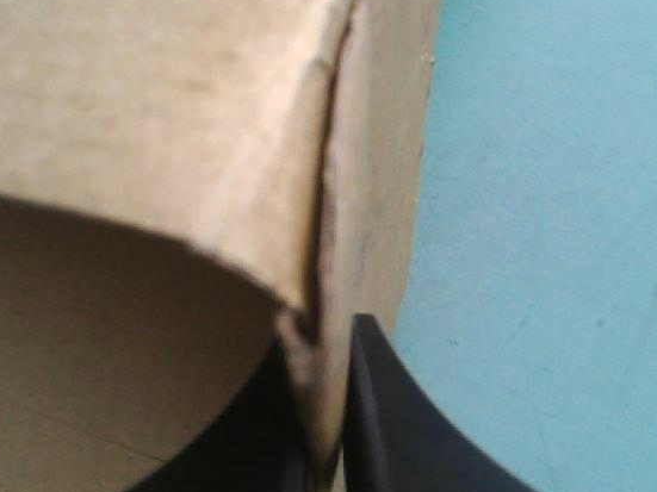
Input: Of point (597,400) and point (315,325), which lies nearer to the camera?
Output: Point (315,325)
